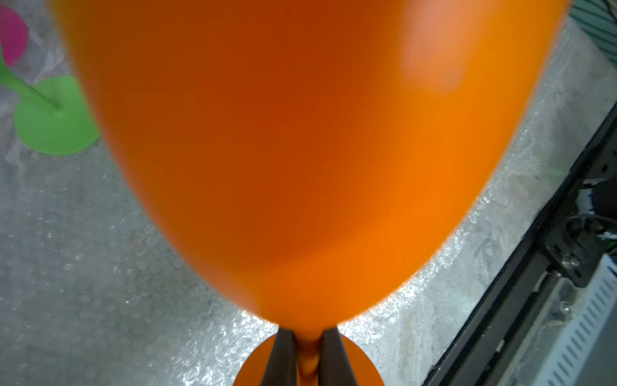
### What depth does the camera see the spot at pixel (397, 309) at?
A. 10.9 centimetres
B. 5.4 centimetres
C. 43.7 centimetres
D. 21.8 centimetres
D

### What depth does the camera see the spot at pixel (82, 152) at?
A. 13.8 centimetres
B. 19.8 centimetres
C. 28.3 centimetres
B

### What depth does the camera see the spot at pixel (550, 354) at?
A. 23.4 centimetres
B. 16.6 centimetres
A

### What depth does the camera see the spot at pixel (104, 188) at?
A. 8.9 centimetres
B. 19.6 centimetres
B

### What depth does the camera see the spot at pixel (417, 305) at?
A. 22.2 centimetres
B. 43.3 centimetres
A

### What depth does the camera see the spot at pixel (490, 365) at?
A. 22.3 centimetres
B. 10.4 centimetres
A

